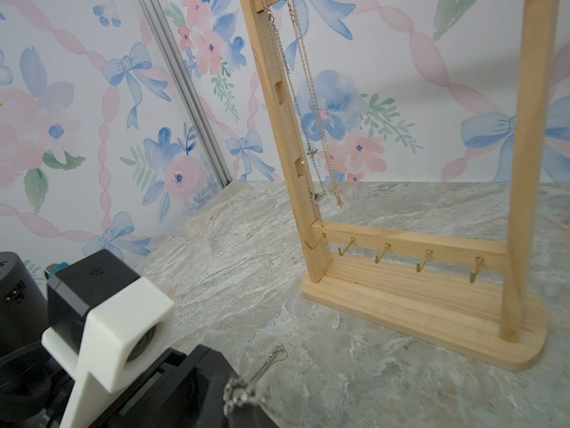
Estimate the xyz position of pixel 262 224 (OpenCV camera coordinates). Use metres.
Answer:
(-0.055, 0.022, 0.654)

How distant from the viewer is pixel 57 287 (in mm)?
102

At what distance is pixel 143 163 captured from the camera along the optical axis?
2.477 feet

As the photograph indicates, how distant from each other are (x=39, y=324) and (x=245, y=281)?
1.231ft

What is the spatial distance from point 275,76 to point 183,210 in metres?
0.62

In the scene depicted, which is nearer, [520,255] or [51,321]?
[51,321]

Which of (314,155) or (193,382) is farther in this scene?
(314,155)

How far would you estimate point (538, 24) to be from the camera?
8.19 inches

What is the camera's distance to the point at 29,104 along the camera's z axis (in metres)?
0.54

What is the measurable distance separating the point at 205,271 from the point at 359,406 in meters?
0.36

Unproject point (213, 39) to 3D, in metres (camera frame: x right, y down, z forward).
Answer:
(-0.176, -0.388, 0.707)

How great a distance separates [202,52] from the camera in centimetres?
74.2

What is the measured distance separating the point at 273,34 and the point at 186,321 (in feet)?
1.33

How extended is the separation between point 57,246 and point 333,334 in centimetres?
61.7

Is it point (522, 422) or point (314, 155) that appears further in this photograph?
point (314, 155)

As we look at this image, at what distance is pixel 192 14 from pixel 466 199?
2.227 feet

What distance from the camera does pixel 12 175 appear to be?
52.6 cm

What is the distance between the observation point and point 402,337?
0.36 meters

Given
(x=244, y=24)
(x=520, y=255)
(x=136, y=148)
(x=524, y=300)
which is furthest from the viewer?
(x=136, y=148)

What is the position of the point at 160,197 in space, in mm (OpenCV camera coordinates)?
(-355, -43, 802)

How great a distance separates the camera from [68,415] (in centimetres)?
11.9

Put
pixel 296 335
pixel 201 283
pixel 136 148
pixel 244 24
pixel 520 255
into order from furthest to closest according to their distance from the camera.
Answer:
pixel 136 148 → pixel 244 24 → pixel 201 283 → pixel 296 335 → pixel 520 255

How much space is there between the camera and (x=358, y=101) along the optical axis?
609mm
